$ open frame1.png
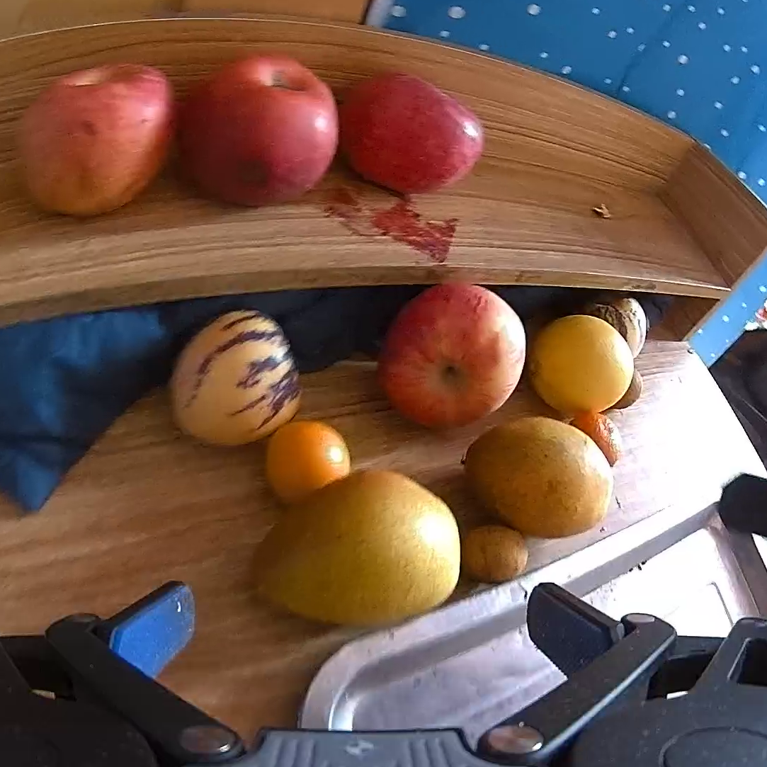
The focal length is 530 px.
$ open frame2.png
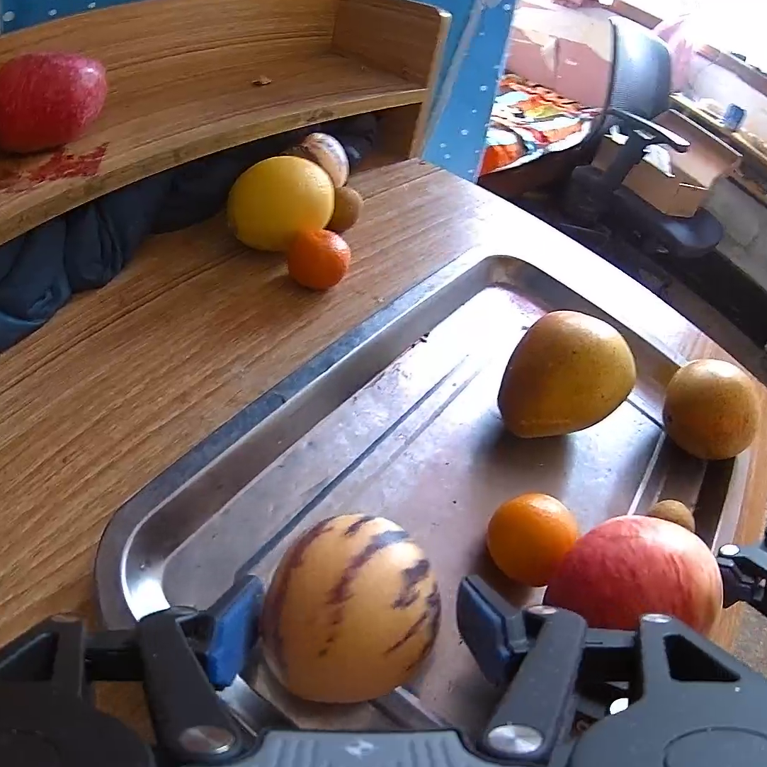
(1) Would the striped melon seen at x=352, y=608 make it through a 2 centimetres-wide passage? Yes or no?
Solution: no
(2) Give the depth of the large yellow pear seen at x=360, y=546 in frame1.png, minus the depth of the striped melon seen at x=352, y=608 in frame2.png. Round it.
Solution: 5 centimetres
